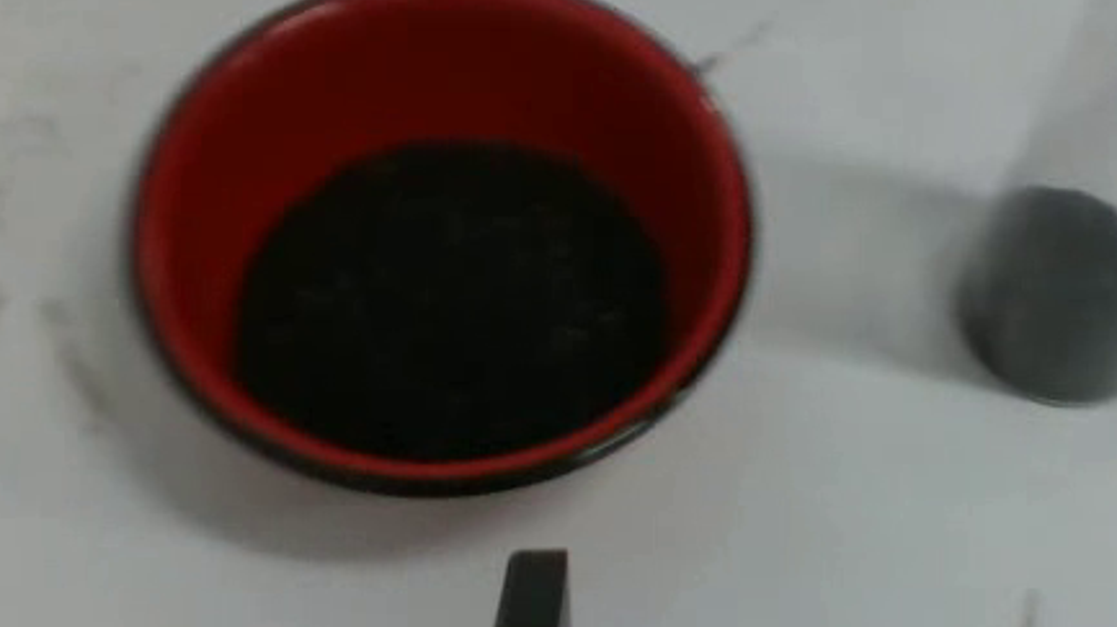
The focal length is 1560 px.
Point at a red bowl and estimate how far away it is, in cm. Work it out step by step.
Pixel: (439, 233)
Edge pixels: (135, 233), (751, 233)
Span in the image = 751 - 135 = 616 px
Actual span ≈ 15.0 cm
Depth = focal length · actual span / span in the image = 1560 · 15.0 / 616 = 38.0 cm
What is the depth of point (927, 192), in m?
0.48
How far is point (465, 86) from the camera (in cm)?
44.0
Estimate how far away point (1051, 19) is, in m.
0.51
